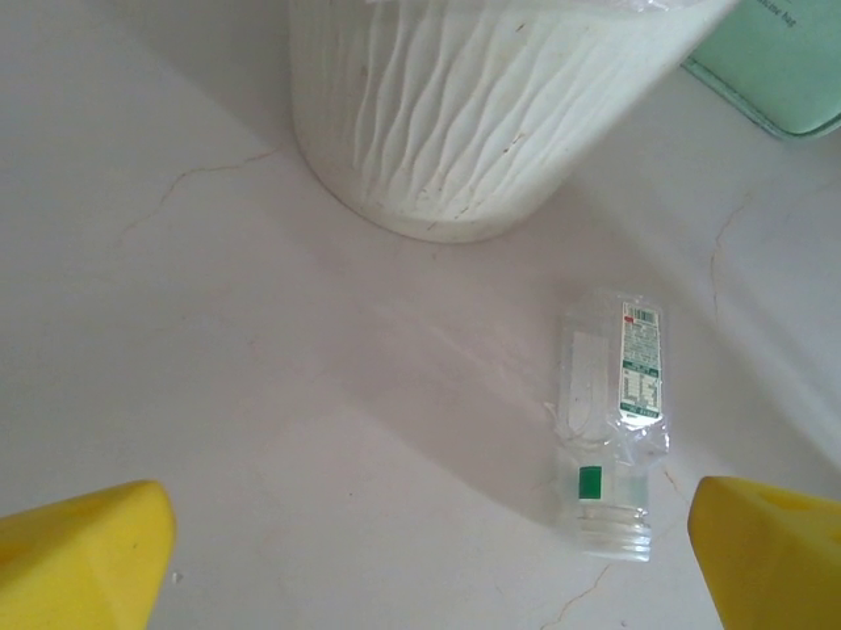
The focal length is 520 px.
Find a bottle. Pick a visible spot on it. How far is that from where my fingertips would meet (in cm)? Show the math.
Where the fingertips would meet: pixel (429, 506), depth ≈ 9.4 cm
Bottle: pixel (611, 414), depth ≈ 30.1 cm
Ahead = object depth - fingertip depth = 30.1 - 9.4 = 20.7 cm
Right of the fingertips ≈ 11.0 cm
Down from the fingertips ≈ 2.4 cm
Total distance = √(ahead² + right² + down²) = √(20.7² + 11.0² + 2.4²) = 23.6 cm
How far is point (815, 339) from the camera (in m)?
0.445
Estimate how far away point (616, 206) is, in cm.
44.4
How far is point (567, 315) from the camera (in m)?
0.385
